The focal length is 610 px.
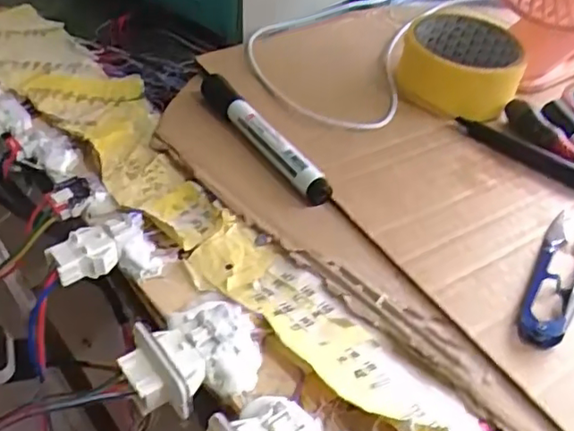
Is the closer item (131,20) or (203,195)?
(203,195)

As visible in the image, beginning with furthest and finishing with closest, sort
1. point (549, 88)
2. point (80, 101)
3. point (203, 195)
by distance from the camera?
point (549, 88)
point (80, 101)
point (203, 195)

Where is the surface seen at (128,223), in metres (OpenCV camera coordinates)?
(-0.084, 0.005, 0.322)

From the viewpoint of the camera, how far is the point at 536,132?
0.412 meters

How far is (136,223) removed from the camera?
1.066ft

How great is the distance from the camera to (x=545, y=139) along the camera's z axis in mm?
409

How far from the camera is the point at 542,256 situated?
34.4 cm

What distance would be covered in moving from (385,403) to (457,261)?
10.1 centimetres

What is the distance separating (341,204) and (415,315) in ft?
0.276

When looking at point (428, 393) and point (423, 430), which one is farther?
point (428, 393)

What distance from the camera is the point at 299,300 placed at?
30.8 cm

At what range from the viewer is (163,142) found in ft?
1.262

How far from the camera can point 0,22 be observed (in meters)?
0.493

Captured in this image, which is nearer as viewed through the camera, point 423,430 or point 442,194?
point 423,430

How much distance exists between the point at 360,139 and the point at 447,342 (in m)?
0.165

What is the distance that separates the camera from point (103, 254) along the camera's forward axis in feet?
1.013

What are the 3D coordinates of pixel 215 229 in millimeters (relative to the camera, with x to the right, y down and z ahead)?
(-39, 8, 334)

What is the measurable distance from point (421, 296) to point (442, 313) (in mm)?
14

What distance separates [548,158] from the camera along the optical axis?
0.404 m

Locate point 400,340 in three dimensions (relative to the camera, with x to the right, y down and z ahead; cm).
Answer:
(5.5, 6.0, 29.3)

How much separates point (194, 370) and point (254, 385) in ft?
0.102

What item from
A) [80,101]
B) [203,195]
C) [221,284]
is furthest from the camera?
[80,101]

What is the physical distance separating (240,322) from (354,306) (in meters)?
0.062
